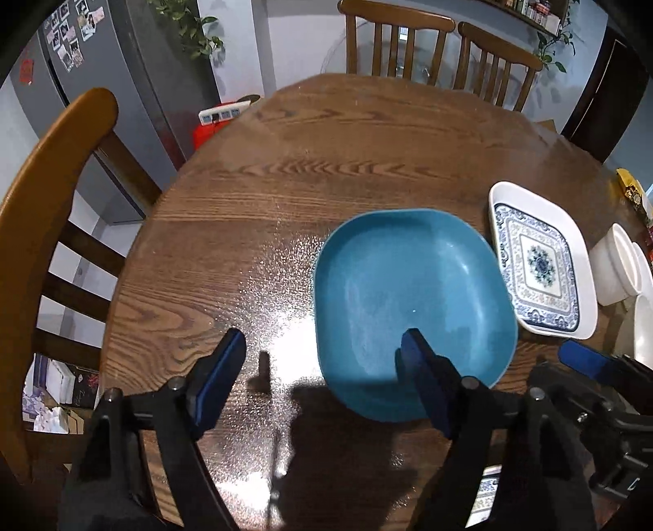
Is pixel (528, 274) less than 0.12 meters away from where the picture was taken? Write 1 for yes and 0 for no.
0
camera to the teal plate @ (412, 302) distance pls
159 millimeters
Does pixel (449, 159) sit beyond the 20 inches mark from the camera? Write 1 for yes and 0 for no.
0
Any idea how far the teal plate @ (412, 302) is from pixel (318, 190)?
120 millimeters
